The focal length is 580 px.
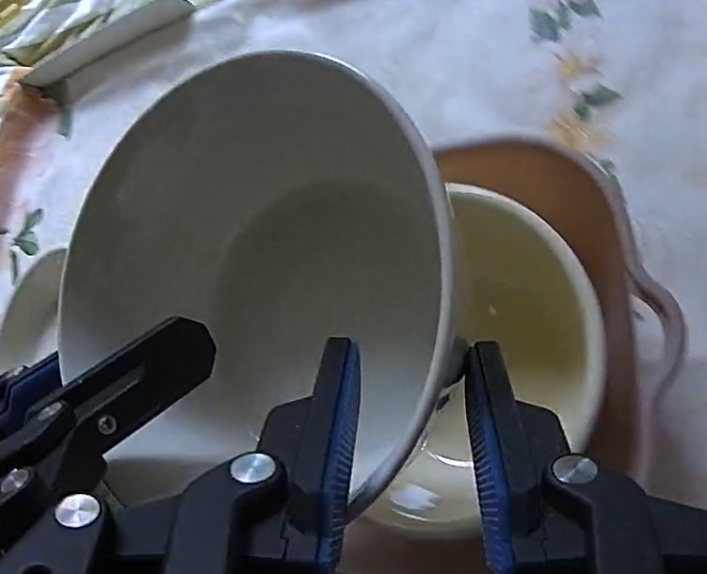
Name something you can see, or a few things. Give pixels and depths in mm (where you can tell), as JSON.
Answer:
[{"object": "brown plate", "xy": [594, 192], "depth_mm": 156}, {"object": "smaller cream bowl", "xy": [528, 295]}]

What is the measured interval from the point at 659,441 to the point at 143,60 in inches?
16.72

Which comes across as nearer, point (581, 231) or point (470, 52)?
point (581, 231)

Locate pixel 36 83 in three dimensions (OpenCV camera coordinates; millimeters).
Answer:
(-319, -188, 484)

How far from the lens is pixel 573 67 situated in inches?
8.94

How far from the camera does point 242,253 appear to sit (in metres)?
0.17

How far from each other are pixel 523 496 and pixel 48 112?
1.836ft

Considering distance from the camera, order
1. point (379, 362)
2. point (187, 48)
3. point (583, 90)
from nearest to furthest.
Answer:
point (379, 362), point (583, 90), point (187, 48)

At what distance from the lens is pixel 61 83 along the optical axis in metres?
0.48

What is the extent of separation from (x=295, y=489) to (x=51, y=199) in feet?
1.51

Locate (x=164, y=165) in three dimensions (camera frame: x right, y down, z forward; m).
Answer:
(-0.054, -0.033, 0.157)

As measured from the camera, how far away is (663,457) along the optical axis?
181 mm

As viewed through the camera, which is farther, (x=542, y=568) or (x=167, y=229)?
(x=167, y=229)

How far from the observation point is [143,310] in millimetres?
163

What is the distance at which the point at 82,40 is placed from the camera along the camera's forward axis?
42.5 cm

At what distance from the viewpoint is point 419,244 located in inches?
5.57

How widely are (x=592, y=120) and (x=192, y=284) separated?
0.17m

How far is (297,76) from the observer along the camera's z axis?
0.13m
